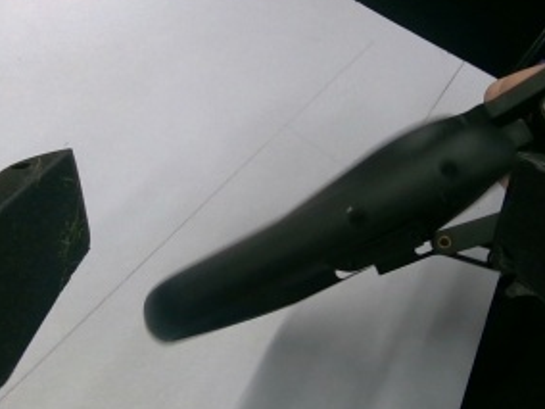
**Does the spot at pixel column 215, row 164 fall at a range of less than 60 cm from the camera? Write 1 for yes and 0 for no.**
1

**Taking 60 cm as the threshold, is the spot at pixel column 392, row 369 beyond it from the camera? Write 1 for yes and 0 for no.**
0

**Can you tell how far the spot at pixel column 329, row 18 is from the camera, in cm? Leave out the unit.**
46.1

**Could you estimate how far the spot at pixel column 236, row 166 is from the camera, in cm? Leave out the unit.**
31.0

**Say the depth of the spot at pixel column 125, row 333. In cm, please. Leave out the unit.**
22.5

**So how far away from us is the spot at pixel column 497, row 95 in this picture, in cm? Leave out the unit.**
17.5

